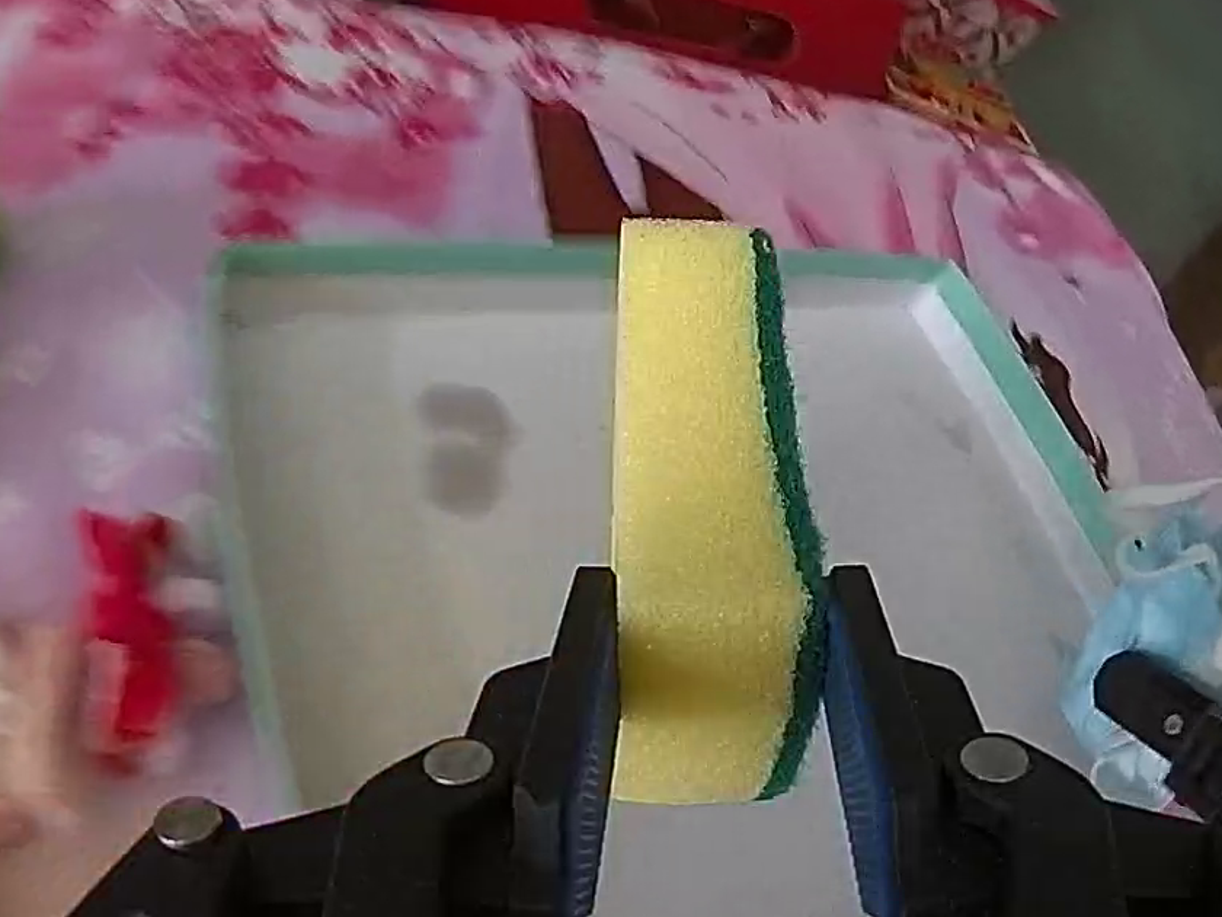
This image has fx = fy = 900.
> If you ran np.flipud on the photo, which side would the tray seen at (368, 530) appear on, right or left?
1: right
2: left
2
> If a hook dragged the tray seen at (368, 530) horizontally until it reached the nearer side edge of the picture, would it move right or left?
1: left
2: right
1
